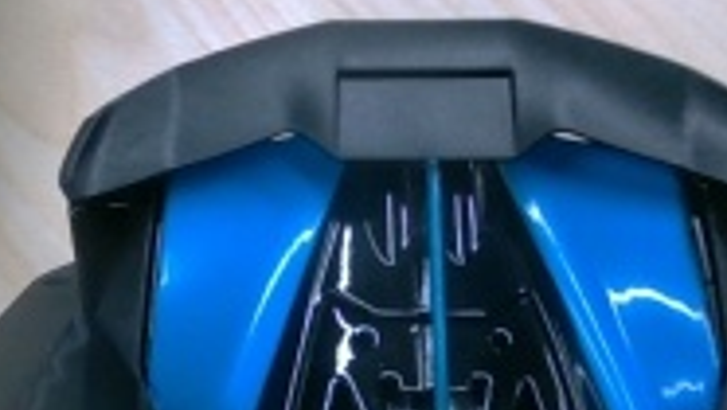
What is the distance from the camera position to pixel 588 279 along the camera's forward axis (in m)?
0.072

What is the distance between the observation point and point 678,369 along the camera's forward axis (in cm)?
7.0

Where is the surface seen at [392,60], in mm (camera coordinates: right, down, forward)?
(3, -13, 75)

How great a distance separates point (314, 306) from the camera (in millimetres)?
72

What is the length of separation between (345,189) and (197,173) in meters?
0.013

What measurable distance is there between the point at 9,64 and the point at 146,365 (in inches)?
4.05

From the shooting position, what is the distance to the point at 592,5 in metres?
0.151

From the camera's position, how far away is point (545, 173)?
7.4 cm

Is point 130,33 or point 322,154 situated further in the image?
point 130,33

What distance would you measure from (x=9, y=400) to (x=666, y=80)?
60 millimetres

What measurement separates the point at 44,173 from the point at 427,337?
0.095m

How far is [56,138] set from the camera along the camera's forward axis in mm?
146

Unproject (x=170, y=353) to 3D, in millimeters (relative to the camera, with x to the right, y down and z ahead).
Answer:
(-16, 13, 71)

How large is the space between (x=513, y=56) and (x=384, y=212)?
0.69 inches

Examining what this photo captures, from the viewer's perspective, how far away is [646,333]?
0.232 ft

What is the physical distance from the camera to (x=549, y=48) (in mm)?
76

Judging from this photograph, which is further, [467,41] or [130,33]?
[130,33]

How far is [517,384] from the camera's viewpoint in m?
0.070

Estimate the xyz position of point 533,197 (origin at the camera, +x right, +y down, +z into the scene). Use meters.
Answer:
(0.015, -0.001, 0.074)

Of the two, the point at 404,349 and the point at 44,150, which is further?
the point at 44,150
